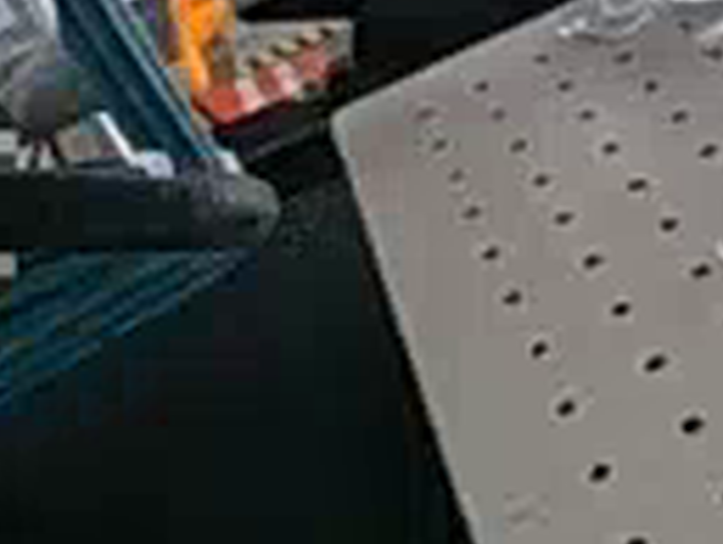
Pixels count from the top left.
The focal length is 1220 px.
> which is nearer, the spot at (x=344, y=322) or the spot at (x=596, y=176)
the spot at (x=596, y=176)
> which is nearer, the spot at (x=591, y=249) or the spot at (x=389, y=445)
the spot at (x=591, y=249)
> which is nearer, the spot at (x=624, y=221) or the spot at (x=19, y=451)
the spot at (x=624, y=221)
> From the camera, how far is the spot at (x=456, y=518)?
about 49.0 cm
> How much is the distance from the spot at (x=389, y=445) to the spot at (x=596, y=176)?
about 16.9 cm
